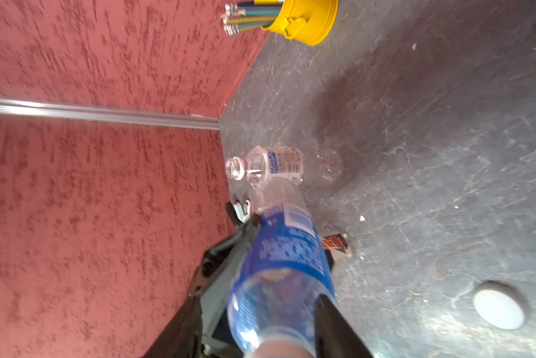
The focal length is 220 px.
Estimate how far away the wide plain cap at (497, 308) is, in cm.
23.5
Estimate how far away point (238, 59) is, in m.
0.674
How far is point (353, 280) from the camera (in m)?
0.390
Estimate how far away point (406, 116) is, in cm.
30.6
